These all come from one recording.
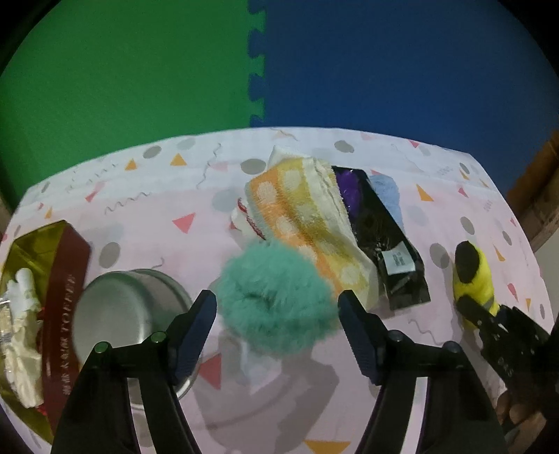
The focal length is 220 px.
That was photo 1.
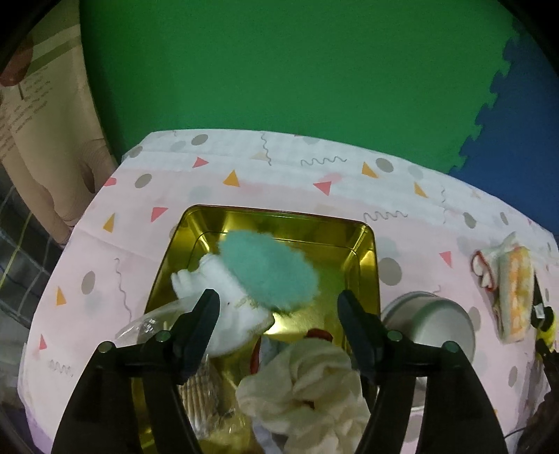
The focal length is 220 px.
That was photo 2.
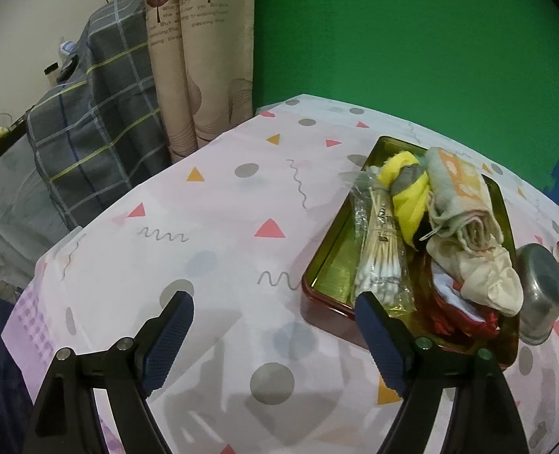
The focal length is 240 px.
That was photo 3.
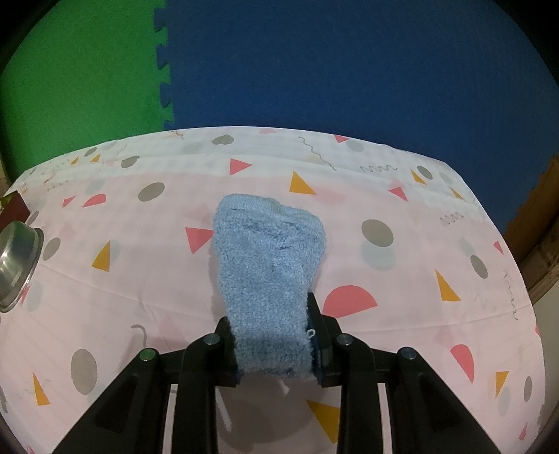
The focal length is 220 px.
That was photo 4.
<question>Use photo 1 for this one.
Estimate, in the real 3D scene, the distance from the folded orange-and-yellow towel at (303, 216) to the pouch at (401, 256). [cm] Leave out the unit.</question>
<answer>7.1</answer>
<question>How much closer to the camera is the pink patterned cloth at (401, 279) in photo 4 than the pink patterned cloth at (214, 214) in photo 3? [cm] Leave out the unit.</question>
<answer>10.6</answer>
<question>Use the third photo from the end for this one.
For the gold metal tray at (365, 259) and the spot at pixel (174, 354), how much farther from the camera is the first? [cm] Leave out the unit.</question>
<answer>11.2</answer>
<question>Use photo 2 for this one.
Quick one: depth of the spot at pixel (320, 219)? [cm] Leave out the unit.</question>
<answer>18.5</answer>
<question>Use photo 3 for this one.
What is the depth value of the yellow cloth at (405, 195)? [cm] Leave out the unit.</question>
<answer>17.2</answer>
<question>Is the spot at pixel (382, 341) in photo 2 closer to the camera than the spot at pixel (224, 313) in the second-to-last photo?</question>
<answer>yes</answer>
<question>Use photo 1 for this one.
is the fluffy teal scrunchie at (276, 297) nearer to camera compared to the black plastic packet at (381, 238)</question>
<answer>yes</answer>
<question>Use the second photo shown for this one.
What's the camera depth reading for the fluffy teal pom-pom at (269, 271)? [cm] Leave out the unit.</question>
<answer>16.5</answer>
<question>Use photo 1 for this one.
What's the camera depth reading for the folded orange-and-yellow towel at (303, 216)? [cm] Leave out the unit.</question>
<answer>14.0</answer>
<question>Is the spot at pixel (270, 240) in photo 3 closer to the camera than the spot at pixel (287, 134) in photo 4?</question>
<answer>yes</answer>
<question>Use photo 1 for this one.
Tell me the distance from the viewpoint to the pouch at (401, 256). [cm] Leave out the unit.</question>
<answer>12.5</answer>
